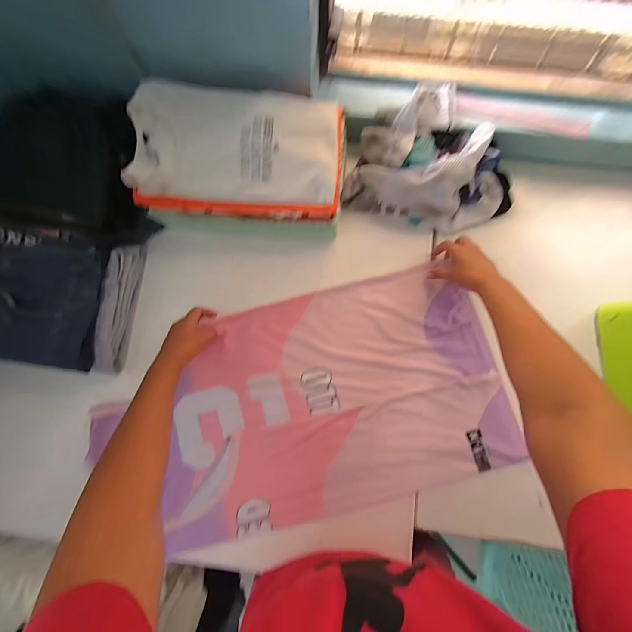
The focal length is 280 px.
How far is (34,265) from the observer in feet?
1.453

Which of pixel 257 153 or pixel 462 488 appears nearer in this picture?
pixel 257 153

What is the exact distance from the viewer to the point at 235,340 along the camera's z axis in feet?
1.676

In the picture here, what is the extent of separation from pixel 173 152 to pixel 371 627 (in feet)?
1.989

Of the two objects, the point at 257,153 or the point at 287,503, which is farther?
the point at 287,503

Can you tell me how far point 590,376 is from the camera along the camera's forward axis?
25.7 centimetres

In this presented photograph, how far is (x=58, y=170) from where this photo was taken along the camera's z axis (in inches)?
17.14

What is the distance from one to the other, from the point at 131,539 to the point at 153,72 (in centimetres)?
64.0

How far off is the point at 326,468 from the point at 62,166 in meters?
0.643

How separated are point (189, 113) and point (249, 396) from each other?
1.558 ft

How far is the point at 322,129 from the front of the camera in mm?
446

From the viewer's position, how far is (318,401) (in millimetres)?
499

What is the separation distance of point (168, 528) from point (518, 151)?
0.971m

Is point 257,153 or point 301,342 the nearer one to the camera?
point 257,153

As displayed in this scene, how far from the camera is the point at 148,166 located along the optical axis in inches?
16.79

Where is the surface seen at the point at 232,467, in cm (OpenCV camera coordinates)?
(-14.6, 26.4, 49.0)

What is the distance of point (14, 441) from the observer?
52.0 cm

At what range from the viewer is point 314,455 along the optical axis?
0.483 meters

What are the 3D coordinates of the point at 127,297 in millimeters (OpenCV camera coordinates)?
(-345, -33, 514)

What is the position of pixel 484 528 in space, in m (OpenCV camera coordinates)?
(0.270, 0.339, 0.449)

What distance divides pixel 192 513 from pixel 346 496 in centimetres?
26.5
